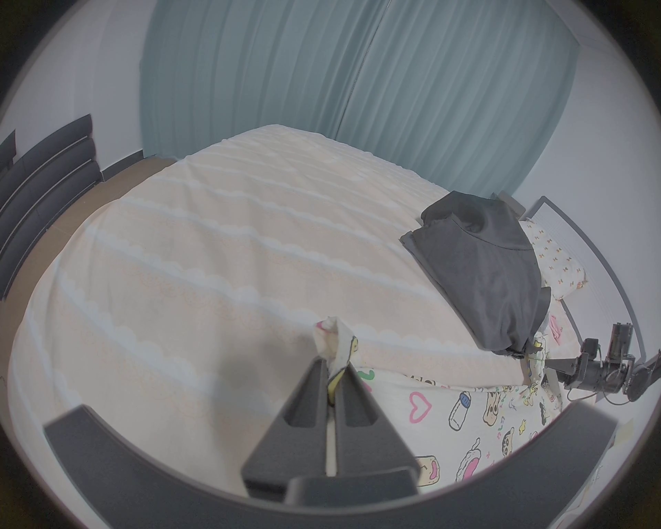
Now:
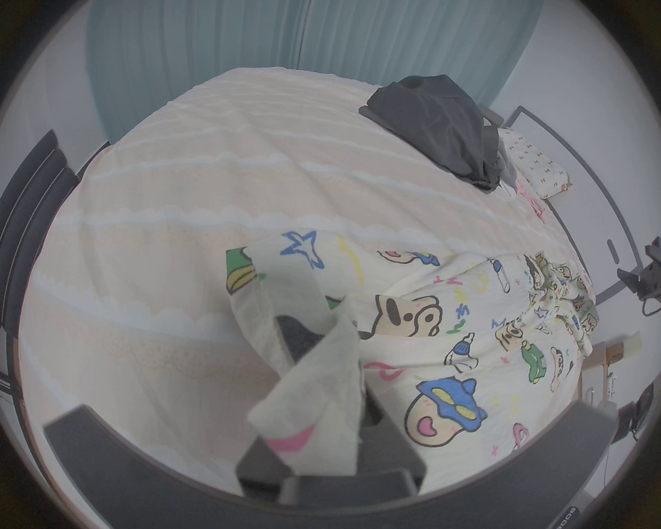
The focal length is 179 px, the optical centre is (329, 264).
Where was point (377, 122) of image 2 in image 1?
[420, 265]
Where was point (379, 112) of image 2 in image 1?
[427, 257]
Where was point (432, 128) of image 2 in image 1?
[487, 298]
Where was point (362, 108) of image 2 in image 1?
[405, 237]
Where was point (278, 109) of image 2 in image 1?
[303, 238]
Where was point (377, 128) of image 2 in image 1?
[421, 281]
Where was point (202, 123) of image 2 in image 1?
[195, 248]
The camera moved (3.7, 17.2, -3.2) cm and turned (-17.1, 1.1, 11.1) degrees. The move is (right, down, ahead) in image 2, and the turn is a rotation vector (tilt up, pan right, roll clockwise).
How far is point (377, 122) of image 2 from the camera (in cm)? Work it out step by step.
Same point in image 1: (420, 265)
Lens distortion: too large to triangulate
Estimated depth ≈ 28.3 cm
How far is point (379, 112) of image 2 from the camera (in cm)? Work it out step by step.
Same point in image 1: (427, 257)
Lens distortion: too large to triangulate
Estimated depth ≈ 26.6 cm
